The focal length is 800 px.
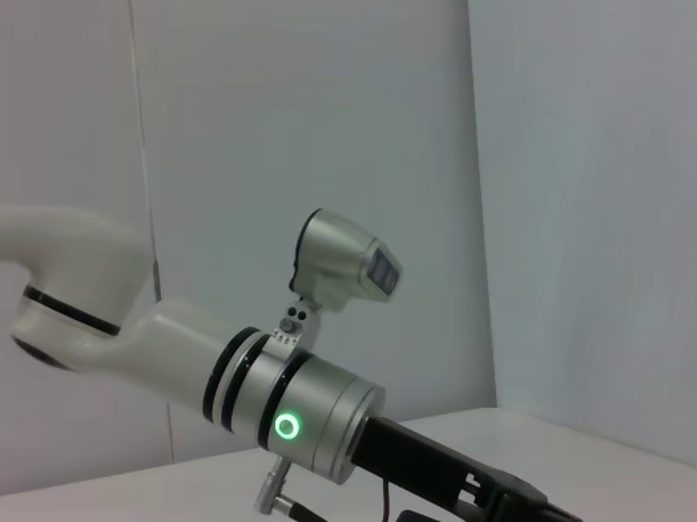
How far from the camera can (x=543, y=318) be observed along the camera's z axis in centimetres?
81.9

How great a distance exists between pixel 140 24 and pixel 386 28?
25.1cm

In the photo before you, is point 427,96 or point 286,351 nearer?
point 286,351

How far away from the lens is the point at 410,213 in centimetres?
87.8

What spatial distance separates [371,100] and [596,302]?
12.08 inches

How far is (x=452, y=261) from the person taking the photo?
910 millimetres

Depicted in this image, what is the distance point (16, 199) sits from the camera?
699 millimetres

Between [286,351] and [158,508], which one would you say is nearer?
[286,351]

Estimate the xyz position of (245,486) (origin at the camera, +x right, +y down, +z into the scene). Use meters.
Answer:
(-0.088, 0.193, 0.688)

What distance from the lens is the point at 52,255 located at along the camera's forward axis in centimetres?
43.3

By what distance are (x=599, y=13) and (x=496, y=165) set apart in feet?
0.667

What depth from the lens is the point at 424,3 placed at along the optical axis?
85.9 cm

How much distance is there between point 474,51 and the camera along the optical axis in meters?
0.870

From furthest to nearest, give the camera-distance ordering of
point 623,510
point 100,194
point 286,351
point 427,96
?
point 427,96
point 100,194
point 623,510
point 286,351

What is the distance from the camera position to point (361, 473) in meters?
0.705

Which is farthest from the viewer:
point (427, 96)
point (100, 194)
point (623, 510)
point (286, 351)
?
point (427, 96)

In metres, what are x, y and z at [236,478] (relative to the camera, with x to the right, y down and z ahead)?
(-0.099, 0.192, 0.710)

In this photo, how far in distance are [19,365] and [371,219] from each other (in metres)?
0.369

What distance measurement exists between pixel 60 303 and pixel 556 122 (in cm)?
50.6

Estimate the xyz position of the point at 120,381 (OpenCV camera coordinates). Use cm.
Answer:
(-21.0, 11.2, 74.9)

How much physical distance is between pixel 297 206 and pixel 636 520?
1.406ft

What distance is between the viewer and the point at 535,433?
2.658 ft

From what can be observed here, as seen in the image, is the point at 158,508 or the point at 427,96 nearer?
the point at 158,508
